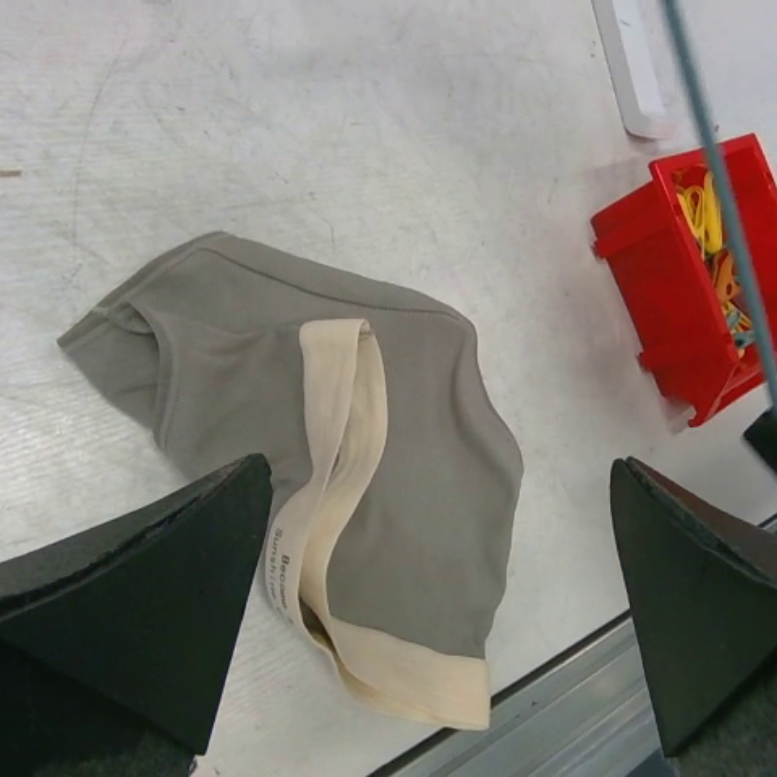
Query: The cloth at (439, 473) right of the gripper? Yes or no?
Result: No
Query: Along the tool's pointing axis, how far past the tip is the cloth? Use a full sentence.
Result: In the pointing direction, the distance still to close between the jaws and the cloth is 120 mm.
